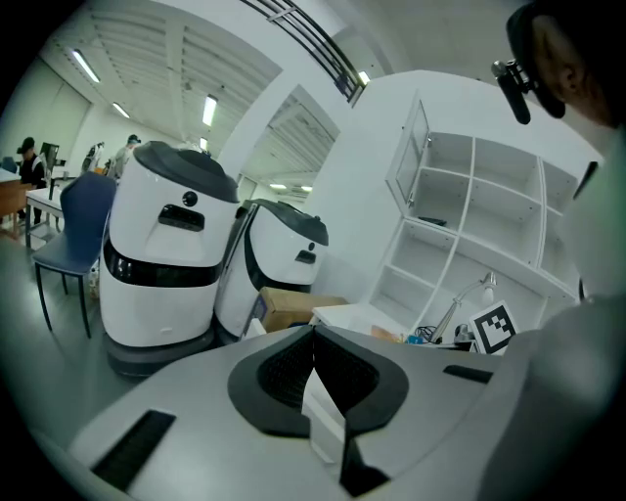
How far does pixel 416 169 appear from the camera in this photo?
58.8cm

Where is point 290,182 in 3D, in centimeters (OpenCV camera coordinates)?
(-62.7, -222.1, 437.5)

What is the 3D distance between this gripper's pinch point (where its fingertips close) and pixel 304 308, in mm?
519

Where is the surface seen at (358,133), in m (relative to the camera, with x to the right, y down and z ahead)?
(0.516, -1.294, 1.303)

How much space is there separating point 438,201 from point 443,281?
479 millimetres

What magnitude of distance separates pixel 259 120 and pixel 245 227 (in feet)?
3.279

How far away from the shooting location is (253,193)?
494.4 cm

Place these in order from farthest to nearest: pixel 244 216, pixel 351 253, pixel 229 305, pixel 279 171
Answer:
pixel 279 171, pixel 351 253, pixel 244 216, pixel 229 305

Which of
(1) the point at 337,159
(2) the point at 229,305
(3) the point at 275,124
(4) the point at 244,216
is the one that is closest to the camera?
(2) the point at 229,305

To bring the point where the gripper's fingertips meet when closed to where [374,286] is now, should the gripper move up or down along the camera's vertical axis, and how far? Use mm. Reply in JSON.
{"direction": "down", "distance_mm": 114}

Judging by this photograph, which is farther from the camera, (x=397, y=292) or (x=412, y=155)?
(x=397, y=292)

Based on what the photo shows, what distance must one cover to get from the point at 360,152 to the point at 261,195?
15.441 feet

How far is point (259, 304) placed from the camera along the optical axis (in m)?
0.564

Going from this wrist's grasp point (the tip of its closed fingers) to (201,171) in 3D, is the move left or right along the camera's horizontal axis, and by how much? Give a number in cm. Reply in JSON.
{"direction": "left", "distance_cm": 37.8}

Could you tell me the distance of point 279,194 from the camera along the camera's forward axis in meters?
5.428

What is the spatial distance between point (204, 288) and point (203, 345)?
0.369 meters

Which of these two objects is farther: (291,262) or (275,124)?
(275,124)

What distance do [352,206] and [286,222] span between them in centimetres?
67.9

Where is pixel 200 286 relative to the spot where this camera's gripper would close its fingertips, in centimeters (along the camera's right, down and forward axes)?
(-48.4, 9.1, 42.9)

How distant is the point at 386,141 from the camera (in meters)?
1.055

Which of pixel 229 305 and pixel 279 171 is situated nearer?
pixel 229 305

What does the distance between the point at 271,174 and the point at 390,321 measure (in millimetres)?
5171

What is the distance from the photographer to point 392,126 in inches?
40.68

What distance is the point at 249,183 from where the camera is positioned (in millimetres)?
4782

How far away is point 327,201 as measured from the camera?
4.529 feet

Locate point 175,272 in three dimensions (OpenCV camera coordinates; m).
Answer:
(-0.505, 0.074, 0.435)

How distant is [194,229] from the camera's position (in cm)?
45.4
